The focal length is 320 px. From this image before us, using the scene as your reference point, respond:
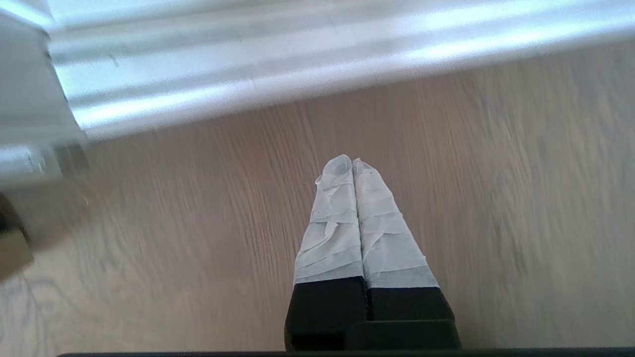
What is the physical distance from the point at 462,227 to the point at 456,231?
1.3cm

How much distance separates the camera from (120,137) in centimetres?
41.2

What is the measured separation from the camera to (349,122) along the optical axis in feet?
1.570

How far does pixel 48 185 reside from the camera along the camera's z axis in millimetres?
403

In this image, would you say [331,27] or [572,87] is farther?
[572,87]

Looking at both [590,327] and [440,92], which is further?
[590,327]

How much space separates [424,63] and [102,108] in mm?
383

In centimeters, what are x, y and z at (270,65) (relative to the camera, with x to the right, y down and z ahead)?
(-5.4, -13.6, 37.2)

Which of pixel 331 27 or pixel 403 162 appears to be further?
pixel 403 162

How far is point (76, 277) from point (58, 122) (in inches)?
9.75

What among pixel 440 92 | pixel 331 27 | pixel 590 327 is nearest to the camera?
pixel 331 27

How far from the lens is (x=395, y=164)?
507mm

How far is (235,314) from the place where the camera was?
49.3cm

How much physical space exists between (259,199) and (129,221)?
0.175m

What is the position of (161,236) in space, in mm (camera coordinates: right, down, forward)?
(-216, 74, 447)

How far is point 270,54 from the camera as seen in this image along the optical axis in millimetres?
370

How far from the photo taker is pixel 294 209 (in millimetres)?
483

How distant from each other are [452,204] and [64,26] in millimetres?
558

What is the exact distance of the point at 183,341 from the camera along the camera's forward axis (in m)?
0.482

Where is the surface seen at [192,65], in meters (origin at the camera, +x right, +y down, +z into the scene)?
(-0.138, -0.130, 0.355)

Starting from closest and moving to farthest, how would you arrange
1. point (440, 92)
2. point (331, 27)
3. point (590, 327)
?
point (331, 27)
point (440, 92)
point (590, 327)

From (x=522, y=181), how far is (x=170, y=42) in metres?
0.586

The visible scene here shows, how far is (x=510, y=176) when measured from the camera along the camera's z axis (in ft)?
1.840
